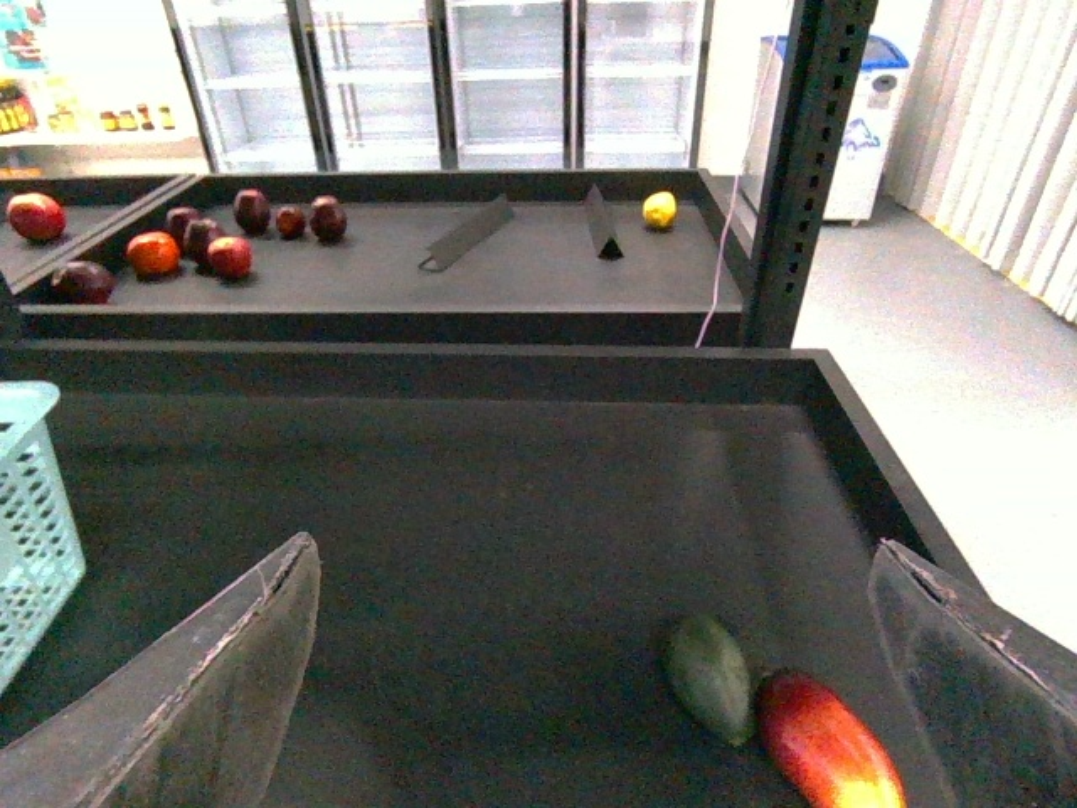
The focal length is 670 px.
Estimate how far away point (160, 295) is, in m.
1.143
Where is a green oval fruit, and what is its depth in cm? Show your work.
Position in the image: (709, 674)
Edge pixels: (686, 708), (741, 653)
Size in pixels = √((741 − 686)² + (708 − 653)²) = 78 px
Real size ≈ 5.7 cm
Depth = focal length × real size / size in pixels = 670 × 5.7 / 78 = 49.0 cm
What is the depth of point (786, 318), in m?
0.828
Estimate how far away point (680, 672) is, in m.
0.496
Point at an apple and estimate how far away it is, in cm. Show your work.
Position in the image: (36, 217)
Edge pixels: (36, 192), (36, 241)
Size in pixels = 241 − 192 = 49 px
Real size ≈ 9.9 cm
Depth = focal length × real size / size in pixels = 670 × 9.9 / 49 = 135.4 cm
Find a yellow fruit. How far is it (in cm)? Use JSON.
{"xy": [660, 206], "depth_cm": 136.5}
